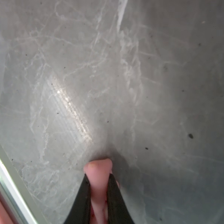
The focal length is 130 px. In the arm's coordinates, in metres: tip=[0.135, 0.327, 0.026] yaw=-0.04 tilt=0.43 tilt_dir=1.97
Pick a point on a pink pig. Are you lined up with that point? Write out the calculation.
Pink pig: pixel (98, 167)
Where the gripper would land: (97, 180)
Offset right in the picture ~ 0.002 m
Offset up in the picture ~ 0.012 m
Picture right, in the arm's axes = (cos(yaw), sin(yaw)) = (cos(-0.04), sin(-0.04)) = (0.999, -0.040)
Picture up, in the arm's axes = (-sin(yaw), cos(yaw)) = (0.040, 0.999)
Move = offset right * picture right + offset up * picture up = 0.002 * (0.999, -0.040) + 0.012 * (0.040, 0.999) = (0.002, 0.012) m
Target = tip + move = (0.135, 0.327) + (0.002, 0.012) = (0.137, 0.339) m
Length of the move = sqrt(0.002**2 + 0.012**2) = 0.012 m
Lined up (within 0.02 m)? 0.012 < 0.02, so yes
